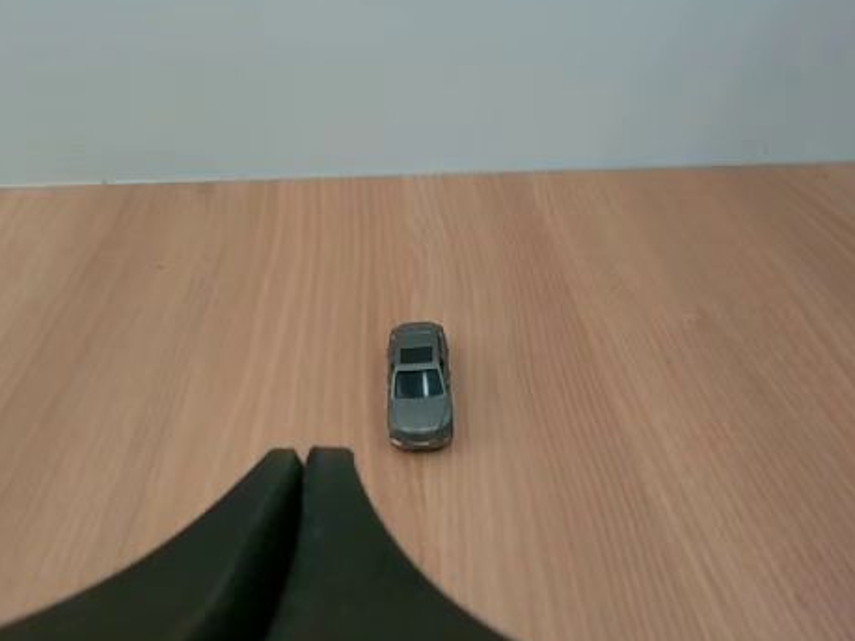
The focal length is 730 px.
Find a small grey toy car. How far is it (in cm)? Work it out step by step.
Pixel: (418, 353)
Opposite edges: (388, 386), (449, 386)
Apparent span = 449 - 388 = 61 px
Physical span ≈ 2.5 cm
Depth = focal length × physical span / apparent span = 730 × 2.5 / 61 = 29.9 cm
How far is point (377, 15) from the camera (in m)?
0.426
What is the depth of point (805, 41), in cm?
44.0
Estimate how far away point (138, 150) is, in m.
0.472
